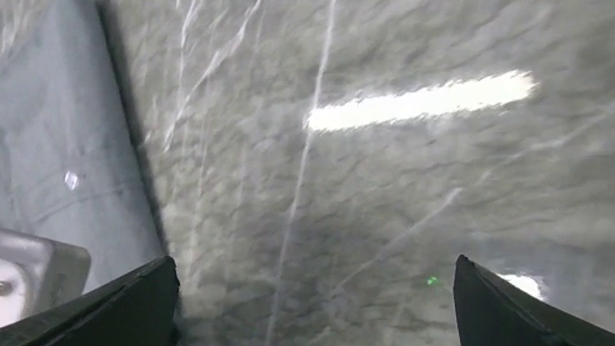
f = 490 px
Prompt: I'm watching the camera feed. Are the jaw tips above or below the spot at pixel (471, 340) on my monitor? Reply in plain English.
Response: The jaw tips appear above the spot at pixel (471, 340) in the picture.

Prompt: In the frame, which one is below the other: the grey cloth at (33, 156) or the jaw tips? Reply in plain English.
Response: In the frame, the jaw tips are below the grey cloth at (33, 156).

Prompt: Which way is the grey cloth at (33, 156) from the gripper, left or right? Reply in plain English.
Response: With respect to the fingers, the grey cloth at (33, 156) is located on the left.

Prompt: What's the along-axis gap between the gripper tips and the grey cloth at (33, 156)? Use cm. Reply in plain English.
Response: In the pointing direction, the distance still to close between the jaws and the grey cloth at (33, 156) is 18.5 centimetres.

